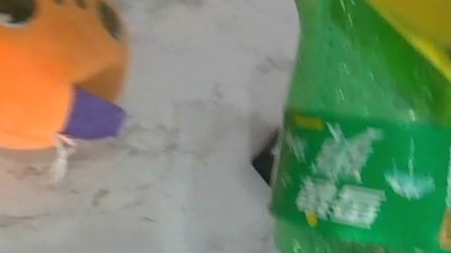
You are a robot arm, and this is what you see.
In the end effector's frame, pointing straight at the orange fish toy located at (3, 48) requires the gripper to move down.
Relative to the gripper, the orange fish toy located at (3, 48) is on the left.
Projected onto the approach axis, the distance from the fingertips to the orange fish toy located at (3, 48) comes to 13.3 cm.
